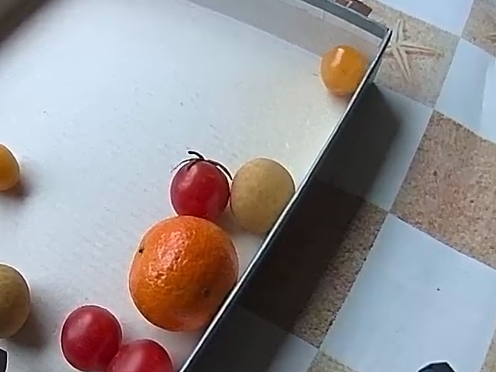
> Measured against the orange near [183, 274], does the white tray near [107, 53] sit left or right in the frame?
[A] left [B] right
[A]
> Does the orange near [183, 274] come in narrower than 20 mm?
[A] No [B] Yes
[A]
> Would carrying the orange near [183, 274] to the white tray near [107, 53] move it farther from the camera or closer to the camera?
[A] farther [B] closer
[A]
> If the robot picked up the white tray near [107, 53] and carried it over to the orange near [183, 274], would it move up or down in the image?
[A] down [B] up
[A]
